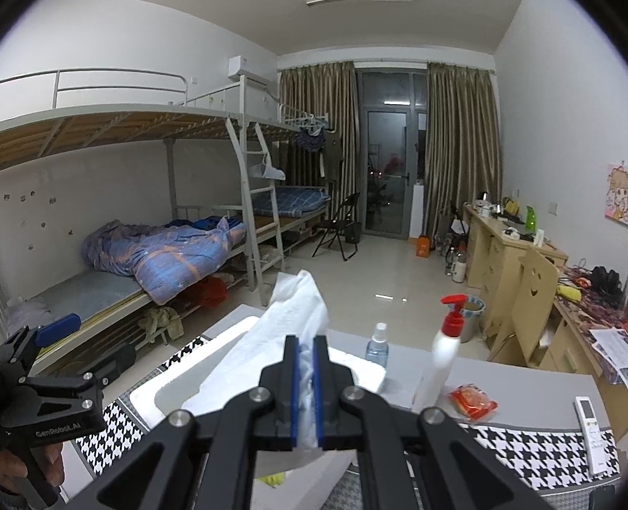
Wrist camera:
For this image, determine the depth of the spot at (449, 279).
about 99.5 in
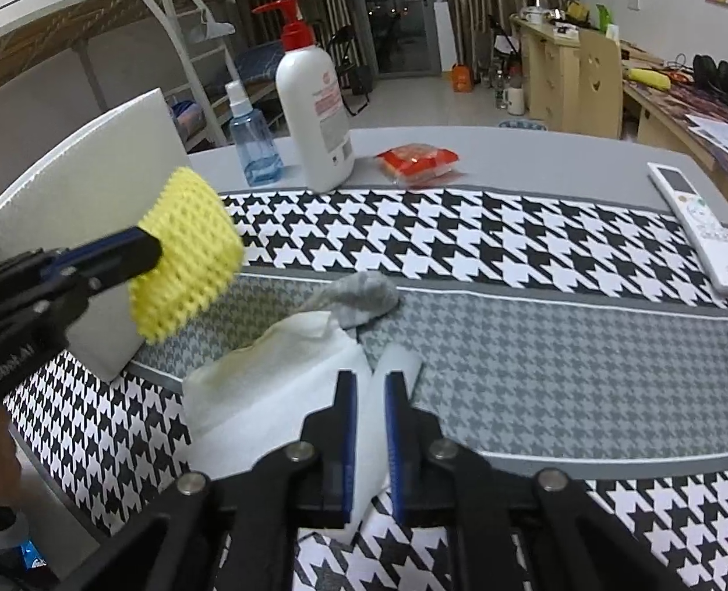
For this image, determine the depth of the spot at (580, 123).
about 38.8 in
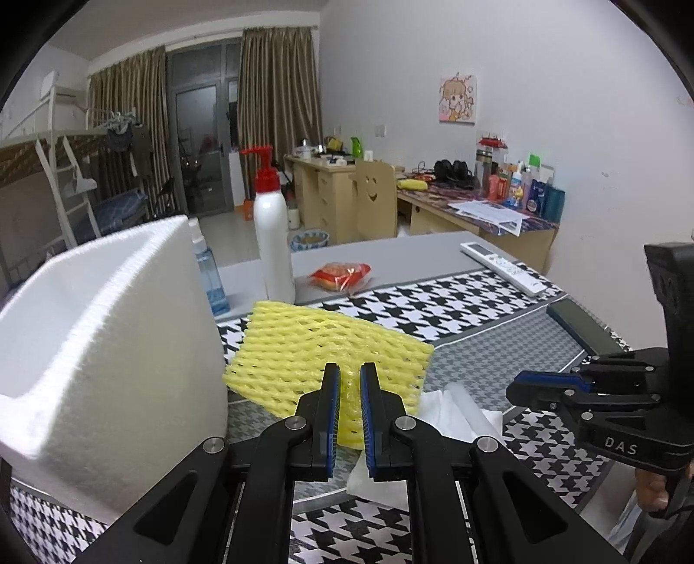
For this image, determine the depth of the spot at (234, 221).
about 118.2 in
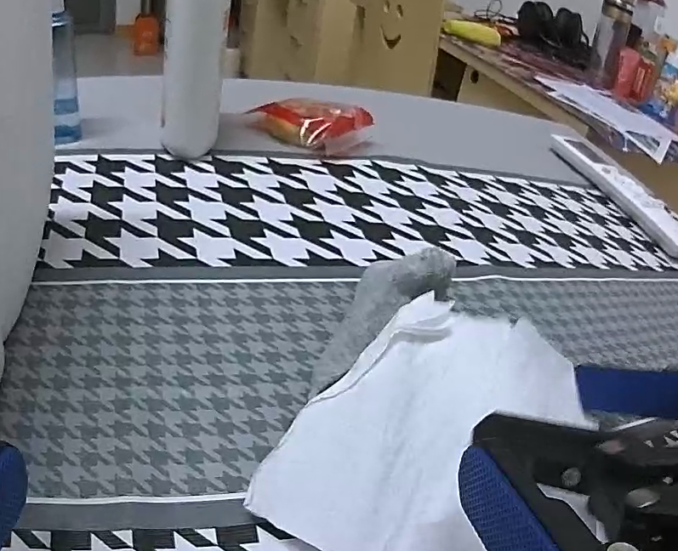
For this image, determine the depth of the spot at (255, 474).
about 5.7 in
